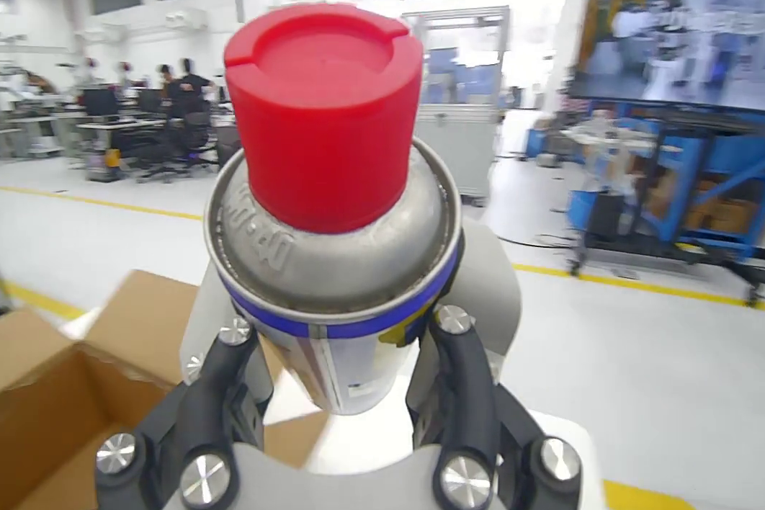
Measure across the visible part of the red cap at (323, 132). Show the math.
Physical span ≈ 4.2 cm
Opposite edges: (323, 3), (323, 233)
Span in pixels = 233 − 3 = 230 px
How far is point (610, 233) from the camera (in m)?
2.190
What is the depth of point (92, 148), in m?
3.632
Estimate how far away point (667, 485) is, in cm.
92.5
